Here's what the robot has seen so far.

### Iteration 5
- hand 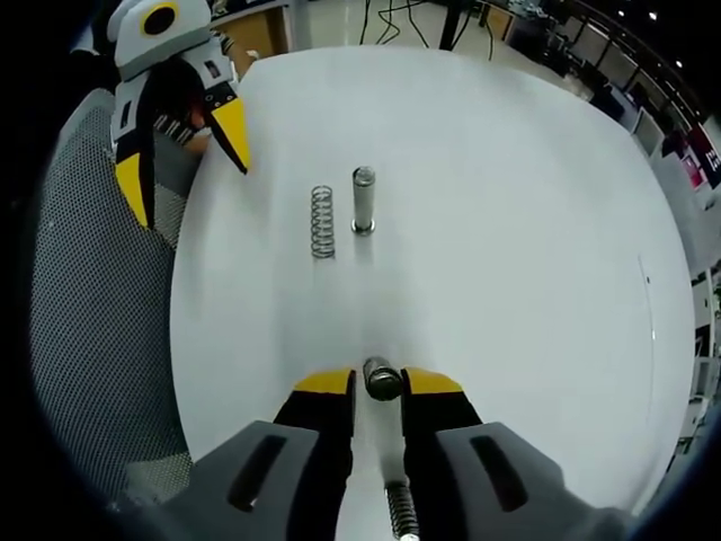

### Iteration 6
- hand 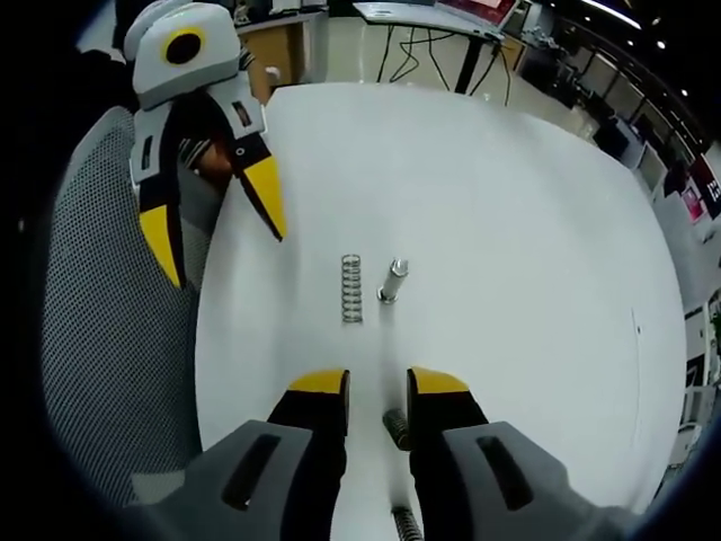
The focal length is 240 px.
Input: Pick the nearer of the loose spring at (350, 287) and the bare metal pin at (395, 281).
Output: bare metal pin
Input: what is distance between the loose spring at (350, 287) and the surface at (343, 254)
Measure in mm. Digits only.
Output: 31
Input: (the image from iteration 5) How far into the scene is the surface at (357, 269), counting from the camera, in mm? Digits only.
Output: 158
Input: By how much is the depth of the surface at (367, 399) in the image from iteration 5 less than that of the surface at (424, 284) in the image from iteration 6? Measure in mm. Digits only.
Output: 63
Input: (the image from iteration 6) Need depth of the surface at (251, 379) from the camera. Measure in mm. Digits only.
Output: 153
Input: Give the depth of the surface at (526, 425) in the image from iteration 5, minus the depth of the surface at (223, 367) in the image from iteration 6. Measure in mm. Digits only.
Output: -33
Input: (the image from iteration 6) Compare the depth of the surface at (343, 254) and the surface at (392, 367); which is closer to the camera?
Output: surface at (392, 367)
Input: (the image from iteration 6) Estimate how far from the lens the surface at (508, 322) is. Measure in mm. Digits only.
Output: 183
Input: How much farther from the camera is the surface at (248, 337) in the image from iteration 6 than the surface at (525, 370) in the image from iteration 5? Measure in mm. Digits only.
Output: 31
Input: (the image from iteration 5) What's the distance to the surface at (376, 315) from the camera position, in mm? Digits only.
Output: 148
